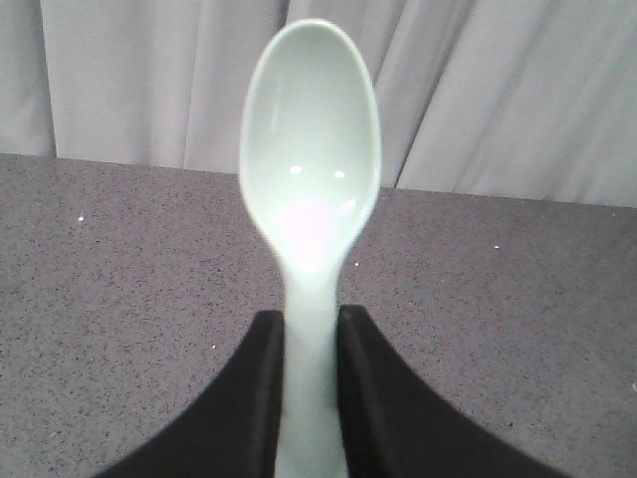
* **farther object (the pale mint-green spoon at <311, 149> | the point at <276, 405>):** the pale mint-green spoon at <311, 149>
* **the point at <157, 65> distance from lens:** 24.6 inches
* **closer to camera (the point at <145, 361> vs the point at <289, 279>):** the point at <289, 279>
* **depth at the point at <327, 63>:** 5.3 inches
* **the point at <590, 355> depth estimate:** 23.2 inches
